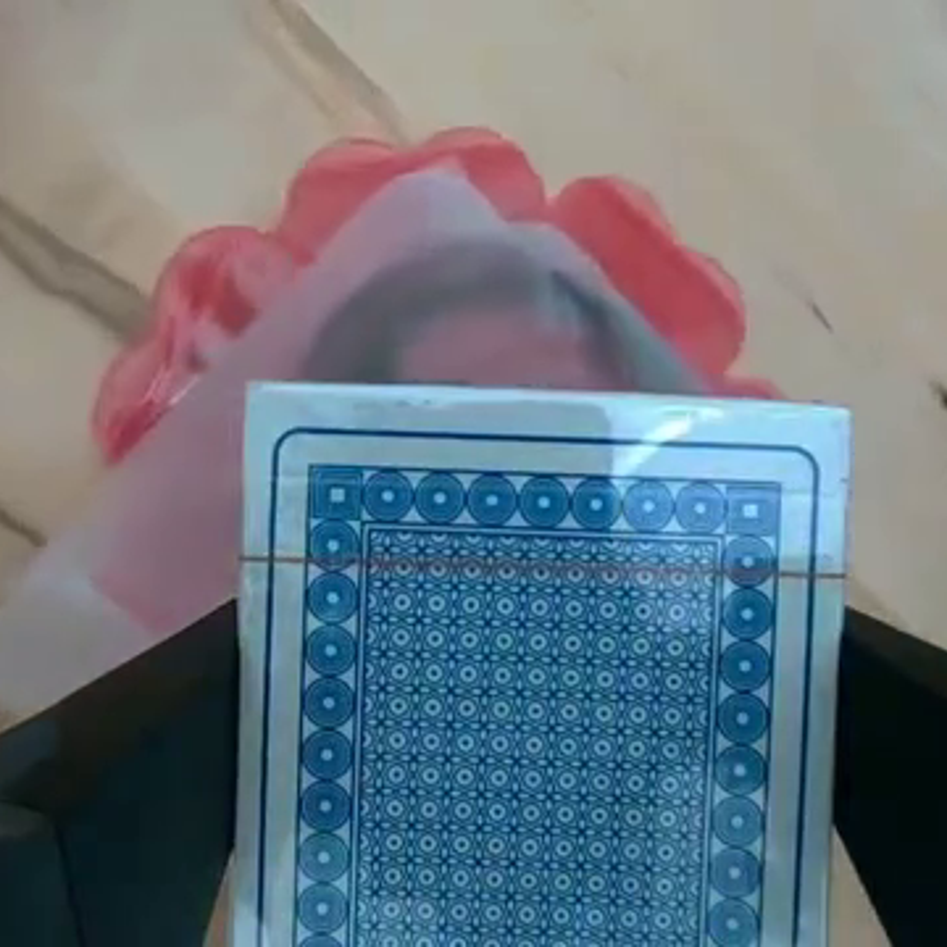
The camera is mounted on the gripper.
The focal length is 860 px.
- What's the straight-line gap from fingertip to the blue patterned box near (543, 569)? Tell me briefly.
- The distance from the fingertips to the blue patterned box near (543, 569) is 16 millimeters.
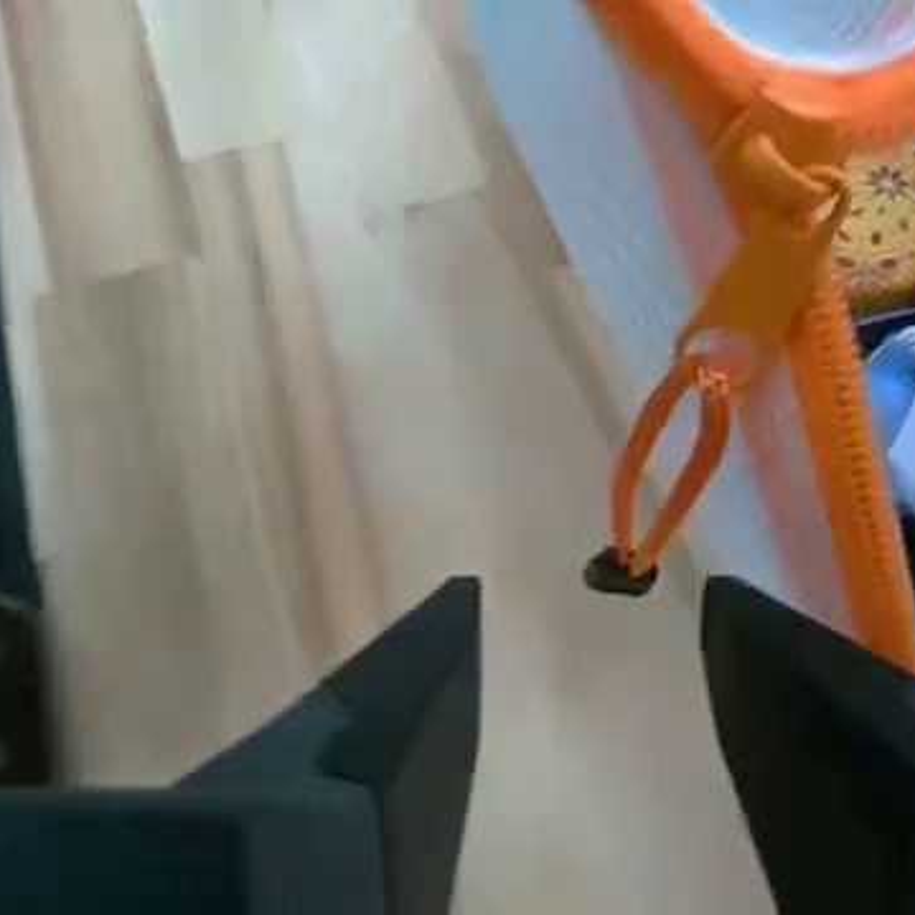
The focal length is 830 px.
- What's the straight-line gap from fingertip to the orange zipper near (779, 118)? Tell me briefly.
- The distance from the fingertips to the orange zipper near (779, 118) is 63 millimeters.
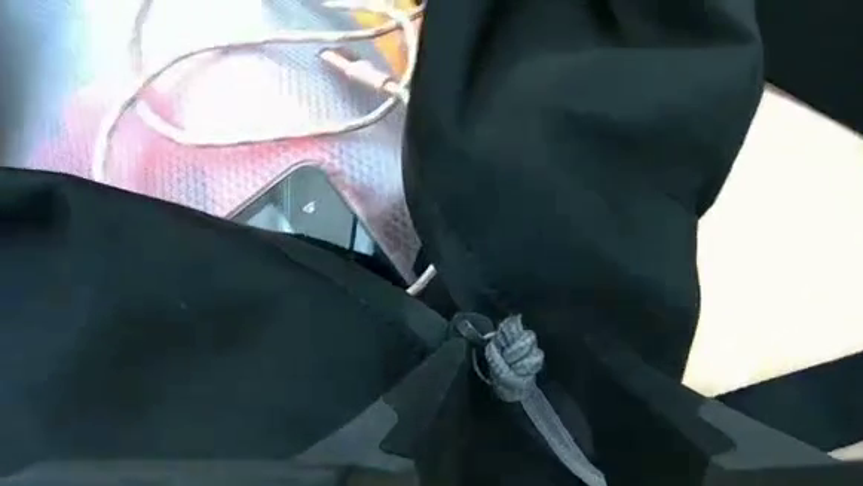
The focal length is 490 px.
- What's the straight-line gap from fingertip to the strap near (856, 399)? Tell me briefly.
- The distance from the fingertips to the strap near (856, 399) is 124 millimeters.
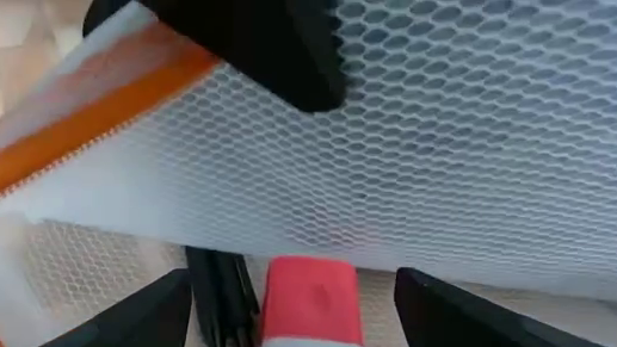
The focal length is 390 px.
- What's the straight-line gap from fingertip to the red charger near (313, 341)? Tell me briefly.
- The distance from the fingertips to the red charger near (313, 341) is 23 millimeters.
